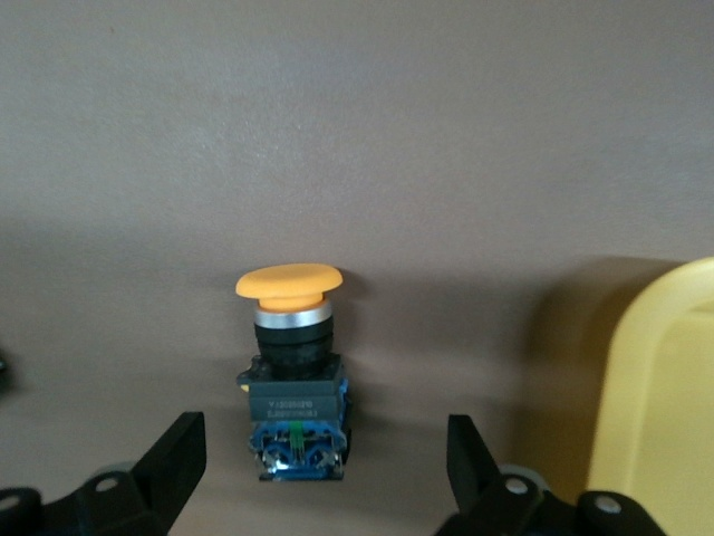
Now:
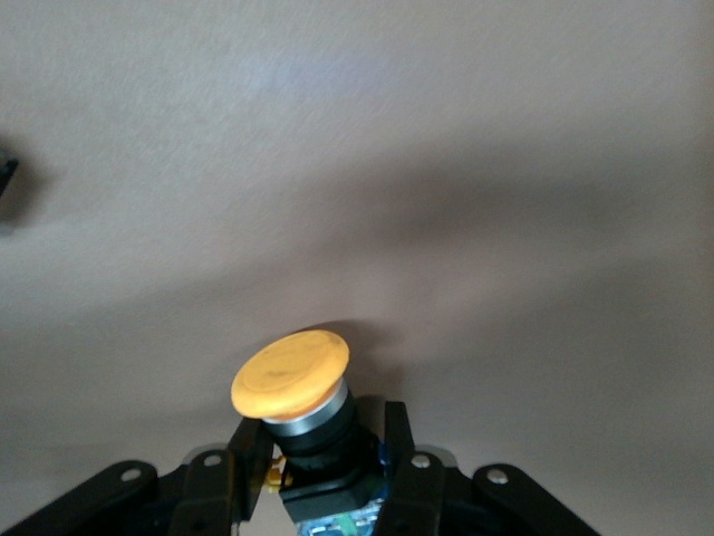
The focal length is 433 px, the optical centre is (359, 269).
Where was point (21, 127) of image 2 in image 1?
[23, 348]
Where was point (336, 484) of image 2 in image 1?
moved
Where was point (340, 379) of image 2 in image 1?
moved
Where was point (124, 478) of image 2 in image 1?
on the gripper
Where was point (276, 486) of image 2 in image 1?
moved
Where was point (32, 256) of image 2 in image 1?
out of view
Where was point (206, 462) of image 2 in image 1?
on the gripper
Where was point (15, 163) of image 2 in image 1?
[5, 369]
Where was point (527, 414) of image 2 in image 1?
out of view
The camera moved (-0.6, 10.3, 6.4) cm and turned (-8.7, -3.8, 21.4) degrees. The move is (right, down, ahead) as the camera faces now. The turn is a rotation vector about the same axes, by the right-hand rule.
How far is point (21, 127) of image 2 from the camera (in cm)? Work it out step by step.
Same point in image 1: (23, 348)
Lens distortion: small
Corrected for the turn = (23, 348) rotated by (8.7, 3.8, -21.4) degrees = (112, 383)
Disparity in y = 383 - 127 = 256 px
Pixels from centre = 383 - 269 = 114 px
Depth = (focal length × move down - pixels from centre × move ahead) / disparity = (433 × 10.3 - 114 × 6.4) / 256 = (4459.9 - 729.6) / 256 = 3730.3 / 256 = 14.6 cm
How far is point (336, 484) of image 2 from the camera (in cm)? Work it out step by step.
Same point in image 1: it moved, so can't triangulate
Estimated depth ≈ 13.4 cm
